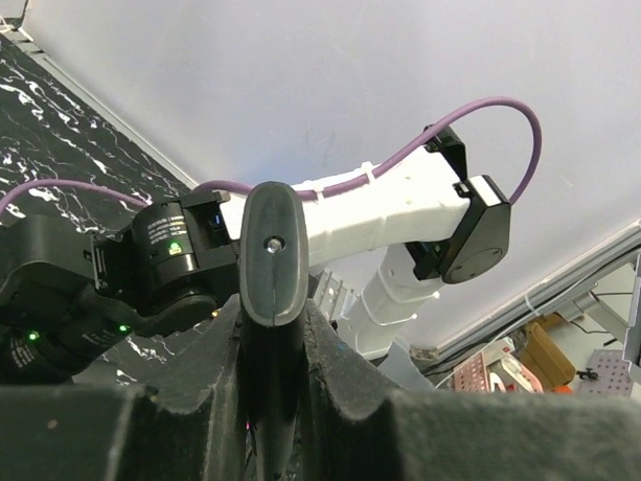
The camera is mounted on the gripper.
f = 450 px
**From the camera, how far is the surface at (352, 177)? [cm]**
approximately 34 centimetres

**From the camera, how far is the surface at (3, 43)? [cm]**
approximately 72 centimetres

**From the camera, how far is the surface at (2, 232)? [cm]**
approximately 25 centimetres

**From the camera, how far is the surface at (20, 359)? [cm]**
approximately 31 centimetres

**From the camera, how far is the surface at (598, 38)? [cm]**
approximately 65 centimetres

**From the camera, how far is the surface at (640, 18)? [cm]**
approximately 63 centimetres

